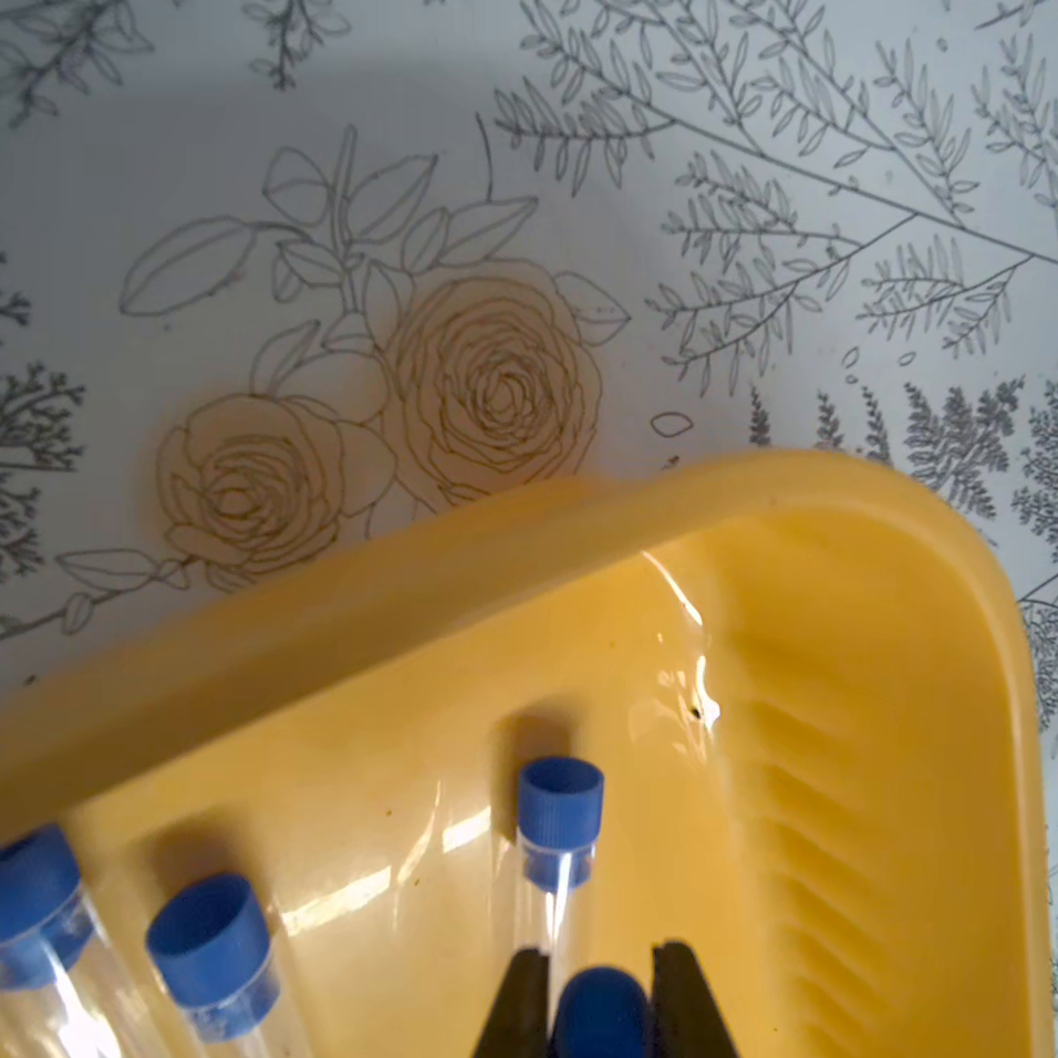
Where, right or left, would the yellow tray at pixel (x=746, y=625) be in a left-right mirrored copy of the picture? left
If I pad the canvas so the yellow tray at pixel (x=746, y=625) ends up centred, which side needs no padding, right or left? left
